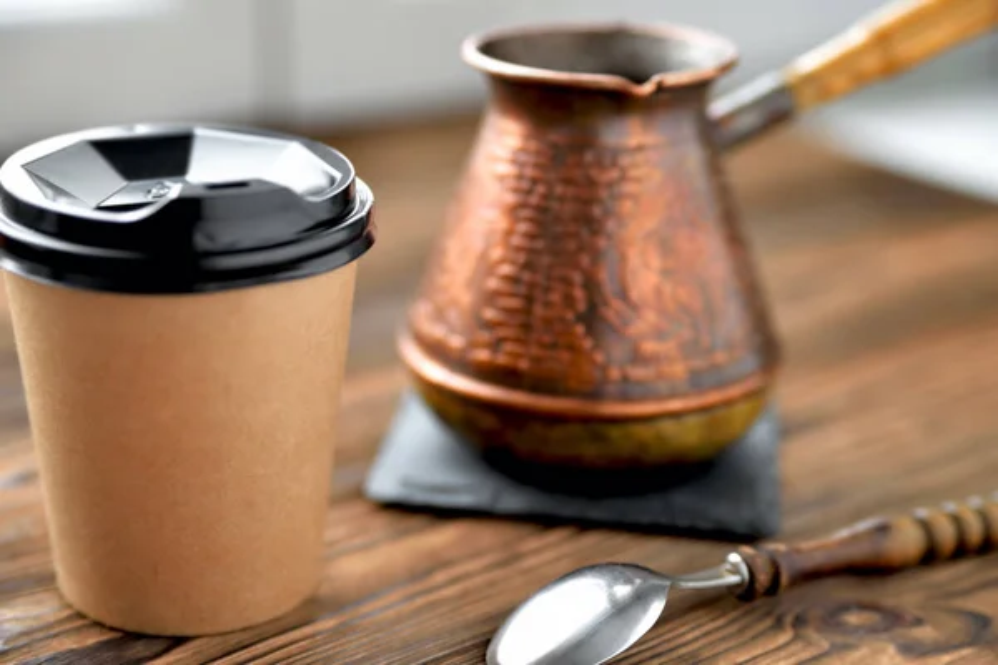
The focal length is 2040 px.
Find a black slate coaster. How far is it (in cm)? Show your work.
Location: (581, 496)
Edges: (371, 469), (777, 499)
Apparent size = √((777 − 371)² + (499 − 469)²) = 407 px
Real size ≈ 10.2 cm
Depth = focal length × real size ÷ apparent size = 2040 × 10.2 ÷ 407 = 51.1 cm
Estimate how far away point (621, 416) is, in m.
0.484
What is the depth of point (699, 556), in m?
0.490
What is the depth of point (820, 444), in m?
0.548
